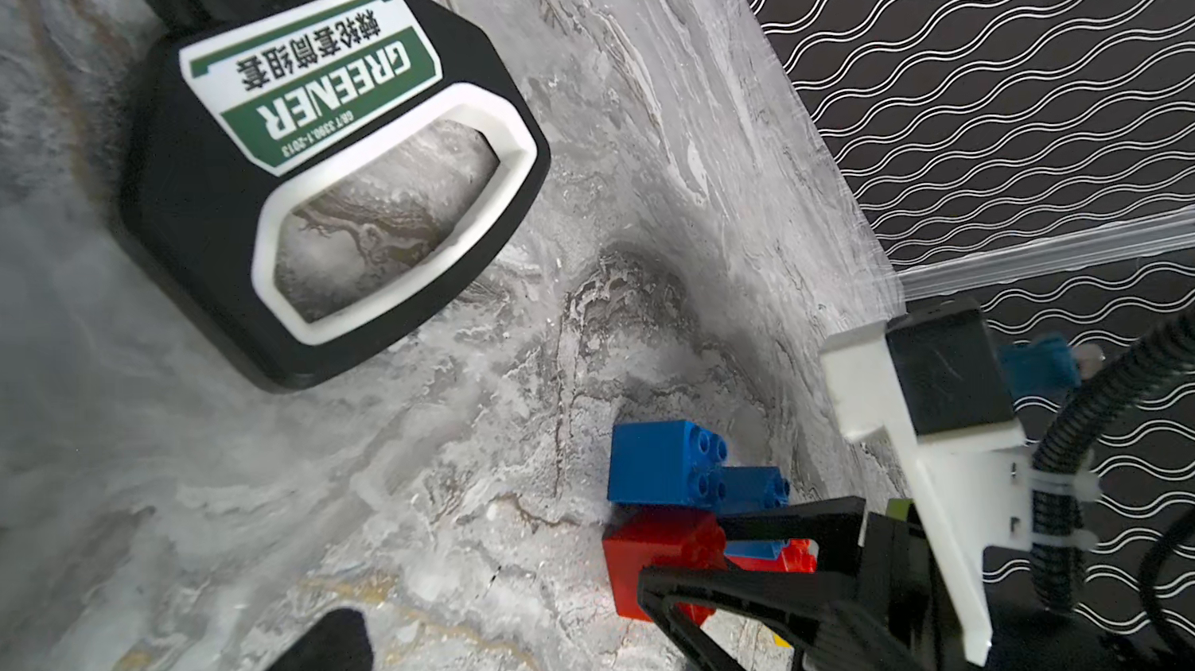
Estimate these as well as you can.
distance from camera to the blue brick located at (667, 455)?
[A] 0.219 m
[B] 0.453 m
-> [A] 0.219 m
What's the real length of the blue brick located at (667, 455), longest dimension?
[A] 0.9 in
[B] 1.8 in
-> [B] 1.8 in
